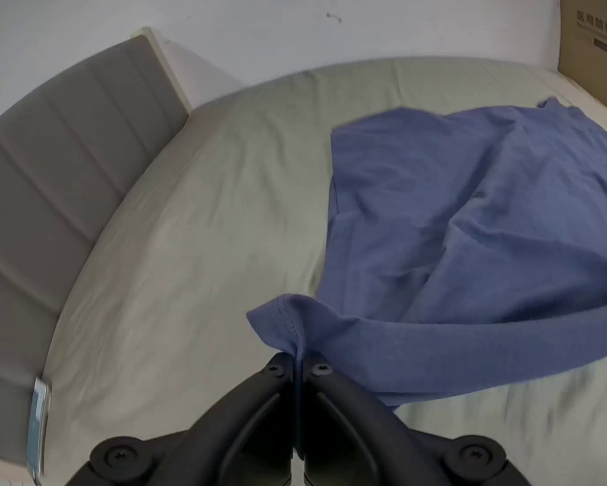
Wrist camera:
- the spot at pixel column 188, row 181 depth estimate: 41 cm
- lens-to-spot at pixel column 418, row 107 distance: 38 cm
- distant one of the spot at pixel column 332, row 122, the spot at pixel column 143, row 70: the spot at pixel column 143, row 70
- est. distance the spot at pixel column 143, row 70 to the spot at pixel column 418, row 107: 75 cm
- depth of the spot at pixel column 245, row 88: 75 cm
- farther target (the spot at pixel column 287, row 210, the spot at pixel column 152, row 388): the spot at pixel column 287, row 210
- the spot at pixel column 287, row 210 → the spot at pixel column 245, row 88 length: 70 cm
